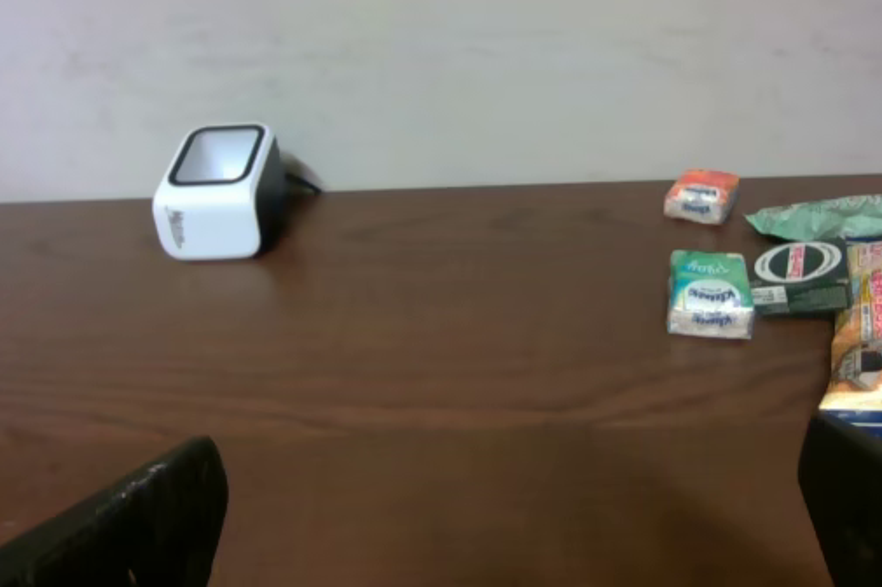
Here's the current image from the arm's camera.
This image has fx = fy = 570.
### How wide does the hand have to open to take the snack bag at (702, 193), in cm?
About 5.4 centimetres.

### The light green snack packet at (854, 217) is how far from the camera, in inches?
Approximately 18.8 inches.

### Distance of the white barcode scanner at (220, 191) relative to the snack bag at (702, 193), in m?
Straight line: 0.421 metres.

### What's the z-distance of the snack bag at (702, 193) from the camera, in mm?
It's roughly 518 millimetres from the lens.

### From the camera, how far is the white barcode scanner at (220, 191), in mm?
Somewhere near 469 millimetres.

